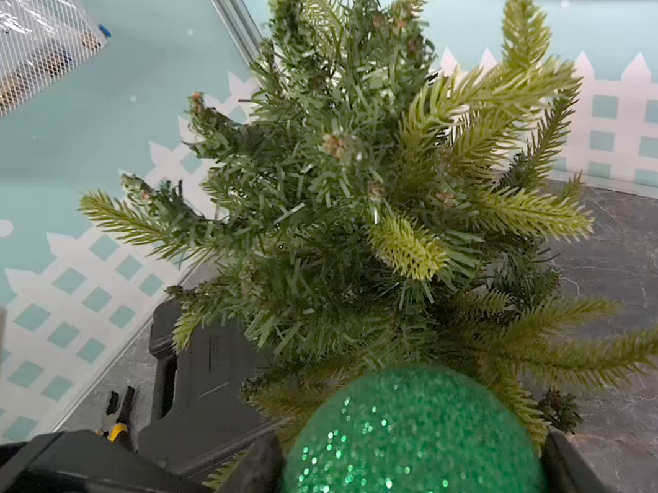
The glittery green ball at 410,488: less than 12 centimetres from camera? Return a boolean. true
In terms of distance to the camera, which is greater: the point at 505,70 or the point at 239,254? the point at 239,254
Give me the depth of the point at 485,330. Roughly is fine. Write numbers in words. twenty-four centimetres
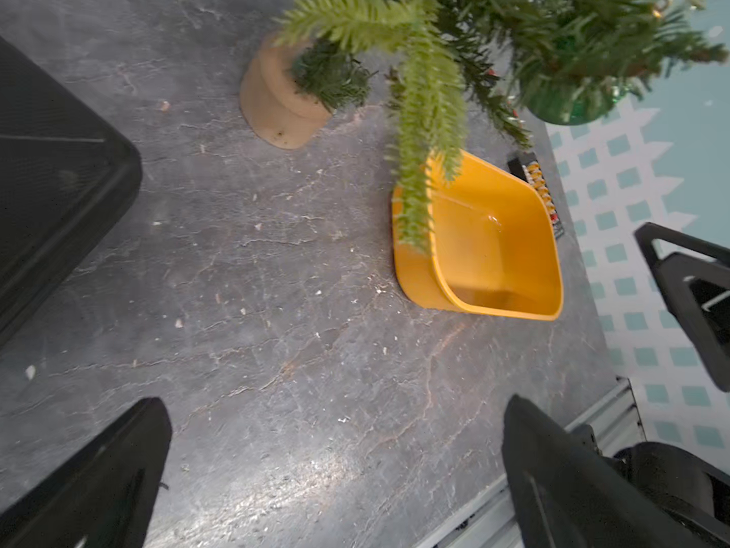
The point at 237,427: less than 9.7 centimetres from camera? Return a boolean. false
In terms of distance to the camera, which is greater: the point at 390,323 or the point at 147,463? the point at 390,323
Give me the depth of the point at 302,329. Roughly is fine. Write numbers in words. twenty-nine centimetres
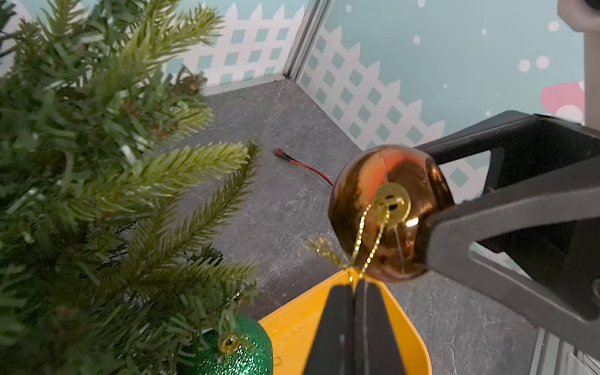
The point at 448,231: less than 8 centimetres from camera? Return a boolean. false
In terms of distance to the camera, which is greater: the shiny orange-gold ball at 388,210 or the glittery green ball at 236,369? the glittery green ball
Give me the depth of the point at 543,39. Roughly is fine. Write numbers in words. fifty-one centimetres
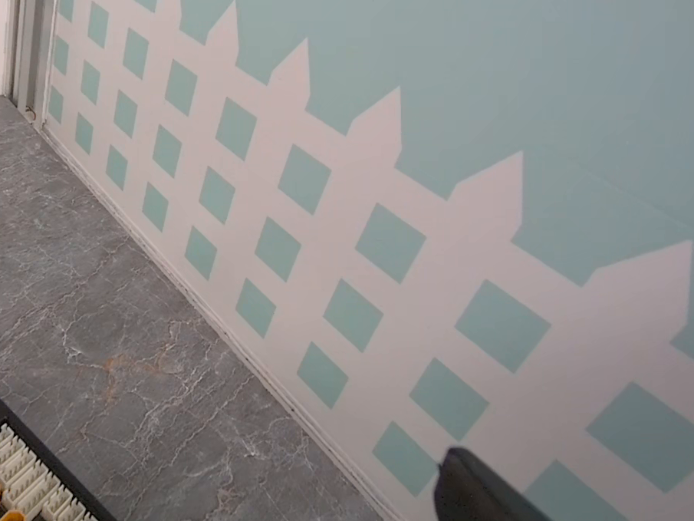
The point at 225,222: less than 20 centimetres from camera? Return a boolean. false
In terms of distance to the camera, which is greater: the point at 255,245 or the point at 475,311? the point at 255,245
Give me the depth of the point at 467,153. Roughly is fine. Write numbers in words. twenty-six centimetres
